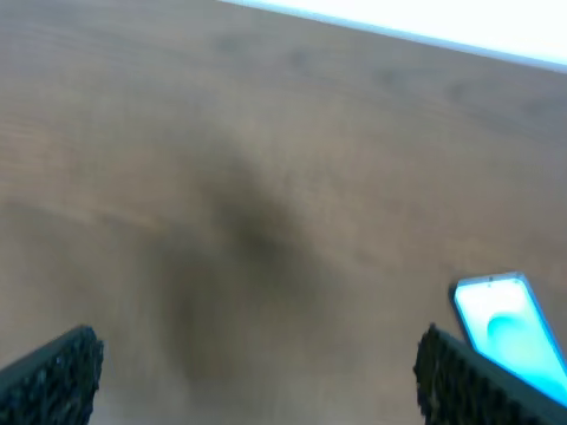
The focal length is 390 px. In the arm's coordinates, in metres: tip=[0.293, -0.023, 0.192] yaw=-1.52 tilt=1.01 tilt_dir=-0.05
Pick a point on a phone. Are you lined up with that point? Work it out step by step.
Phone: pixel (500, 313)
Going straight down, the gripper lands at: (211, 409)
Offset right in the image: about 0.238 m
Offset up in the image: about 0.077 m
Image right, in the arm's axes = (cos(yaw), sin(yaw)) = (cos(-1.52), sin(-1.52)) = (0.051, -0.999)
Image up, in the arm's axes = (-sin(yaw), cos(yaw)) = (0.999, 0.051)
Move = offset right * image right + offset up * image up = 0.238 * (0.051, -0.999) + 0.077 * (0.999, 0.051) = (0.089, -0.234) m
Target = tip + move = (0.293, -0.023) + (0.089, -0.234) = (0.382, -0.257) m
Length of the move = sqrt(0.089^2 + (-0.234)^2) = 0.250 m
Lined up (within 0.02 m)? 0.250 >= 0.02, so no
